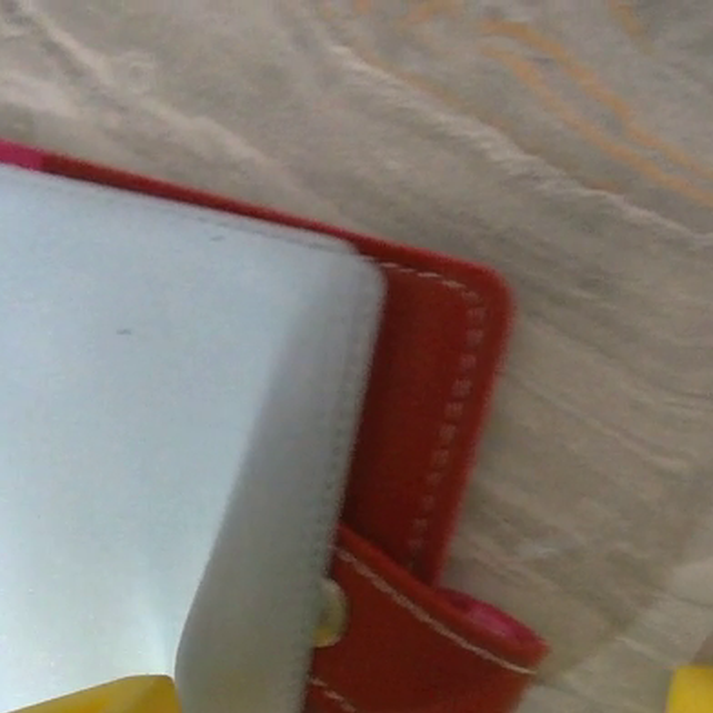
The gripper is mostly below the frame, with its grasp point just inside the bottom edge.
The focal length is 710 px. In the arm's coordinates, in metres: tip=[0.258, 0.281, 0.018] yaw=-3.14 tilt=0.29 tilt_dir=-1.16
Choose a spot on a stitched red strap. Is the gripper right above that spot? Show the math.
Stitched red strap: at (433, 673)
Going straight down, the gripper lands at: (425, 706)
Error right in the image ~ 0.001 m
Error up in the image ~ 0.008 m
Image right, in the arm's axes = (cos(yaw), sin(yaw)) = (cos(-3.14), sin(-3.14)) = (-1.000, -0.002)
Image up, in the arm's axes = (-sin(yaw), cos(yaw)) = (0.002, -1.000)
Move = error right * image right + error up * image up = 0.001 * (-1.000, -0.002) + 0.008 * (0.002, -1.000) = (-0.001, -0.008) m
New position = tip + move = (0.258, 0.281) + (-0.001, -0.008) = (0.257, 0.273) m
Distance to move = sqrt((-0.001)**2 + (-0.008)**2) = 0.008 m
Lined up (within 0.02 m)? 0.008 < 0.02, so yes
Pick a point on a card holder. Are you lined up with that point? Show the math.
Card holder: at (415, 401)
Going straight down, the gripper lands at: (425, 706)
Error right in the image ~ -0.001 m
Error up in the image ~ 0.040 m
Image right, in the arm's axes = (cos(yaw), sin(yaw)) = (cos(-3.14), sin(-3.14)) = (-1.000, -0.002)
Image up, in the arm's axes = (-sin(yaw), cos(yaw)) = (0.002, -1.000)
Move = error right * image right + error up * image up = -0.001 * (-1.000, -0.002) + 0.040 * (0.002, -1.000) = (0.001, -0.040) m
New position = tip + move = (0.258, 0.281) + (0.001, -0.040) = (0.259, 0.241) m
Distance to move = sqrt(0.001**2 + (-0.040)**2) = 0.040 m
Lined up (within 0.02 m)? 0.040 >= 0.02, so no
